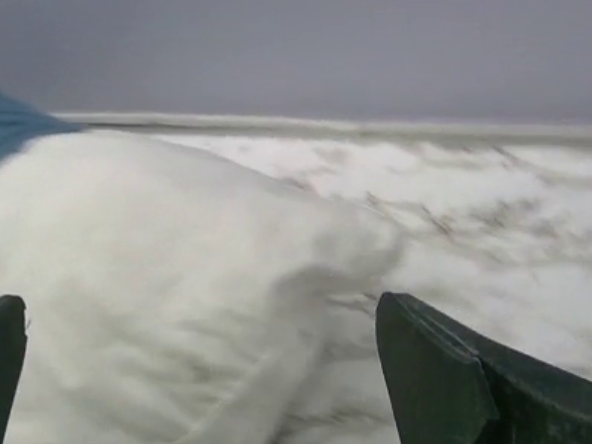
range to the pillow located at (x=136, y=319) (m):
0.257
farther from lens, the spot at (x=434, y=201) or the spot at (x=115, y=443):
spot at (x=434, y=201)
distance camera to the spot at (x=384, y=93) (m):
0.635
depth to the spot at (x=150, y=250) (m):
0.275
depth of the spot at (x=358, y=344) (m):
0.459
